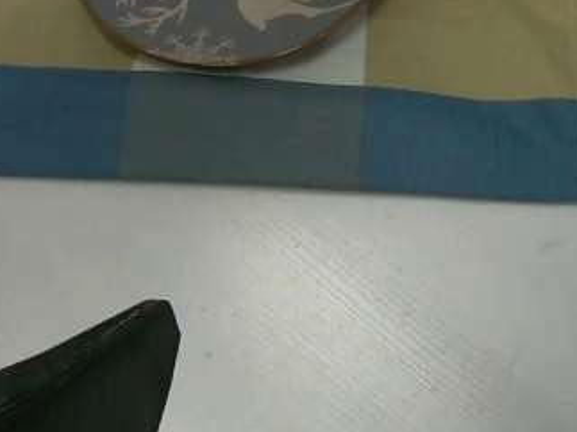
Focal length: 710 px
How far back from the lens is the spot at pixel (x=313, y=306) in centimetres? Format: JSON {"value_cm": 38.0}
Nearer to camera: the spot at pixel (x=358, y=40), or the spot at pixel (x=458, y=299)? Format: JSON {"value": "spot at pixel (x=458, y=299)"}
Let me know the depth of the spot at pixel (x=250, y=324). [centimetres] Format: JSON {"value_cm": 38.2}
How far is the spot at pixel (x=301, y=63) from where the picture was taken in centimetres? Format: JSON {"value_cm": 42.3}
Report the point-to-point distance between the spot at pixel (x=301, y=63) and the spot at pixel (x=458, y=299). [centimetres] Format: JSON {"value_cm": 16.8}
What depth does the camera see the spot at pixel (x=493, y=243) at in centimetres? Format: JSON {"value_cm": 37.8}
what is distance of the spot at pixel (x=424, y=77) to the camera
[centimetres] Format: JSON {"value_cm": 41.3}
Please give distance of the spot at pixel (x=493, y=243) from the spot at pixel (x=250, y=324). [centimetres] Format: JSON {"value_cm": 13.9}
